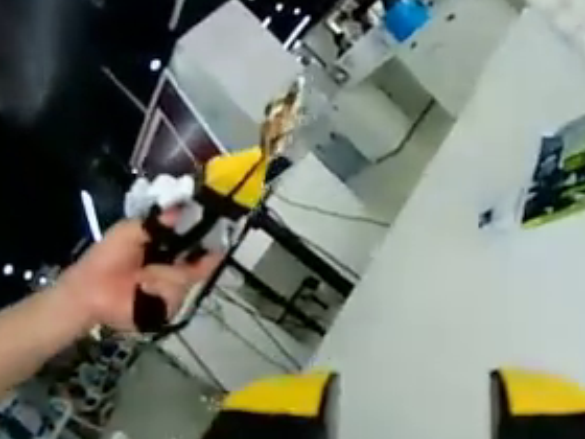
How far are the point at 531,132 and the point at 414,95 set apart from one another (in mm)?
3832

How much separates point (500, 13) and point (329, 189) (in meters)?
1.684

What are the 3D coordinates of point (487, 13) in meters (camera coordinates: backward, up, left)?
(-2.413, 1.346, -1.219)

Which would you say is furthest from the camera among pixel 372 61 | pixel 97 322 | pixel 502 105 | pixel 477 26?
pixel 372 61

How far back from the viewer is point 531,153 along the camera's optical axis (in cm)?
44.6

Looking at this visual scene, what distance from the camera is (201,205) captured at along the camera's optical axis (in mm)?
353

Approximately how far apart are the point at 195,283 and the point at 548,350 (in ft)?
0.957

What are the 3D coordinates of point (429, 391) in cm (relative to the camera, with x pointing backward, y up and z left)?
(-33.0, -14.5, -10.5)

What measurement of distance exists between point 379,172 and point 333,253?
6.481 feet

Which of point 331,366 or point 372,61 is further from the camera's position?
point 372,61

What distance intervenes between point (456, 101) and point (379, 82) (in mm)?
1123

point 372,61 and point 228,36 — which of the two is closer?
point 372,61

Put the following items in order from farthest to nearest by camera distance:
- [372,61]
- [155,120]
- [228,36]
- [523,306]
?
[228,36], [372,61], [155,120], [523,306]

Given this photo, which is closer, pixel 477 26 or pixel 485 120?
pixel 485 120

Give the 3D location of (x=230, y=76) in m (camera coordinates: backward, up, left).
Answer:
(-4.817, 1.597, 0.756)

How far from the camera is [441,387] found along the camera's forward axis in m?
0.322

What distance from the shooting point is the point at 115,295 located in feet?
1.190

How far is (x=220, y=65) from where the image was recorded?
4799mm

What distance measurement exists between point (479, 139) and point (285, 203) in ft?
5.074

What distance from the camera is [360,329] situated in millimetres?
512

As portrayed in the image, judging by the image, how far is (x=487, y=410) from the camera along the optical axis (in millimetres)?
263

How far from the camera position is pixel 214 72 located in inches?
187.67

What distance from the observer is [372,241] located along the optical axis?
228.9 centimetres
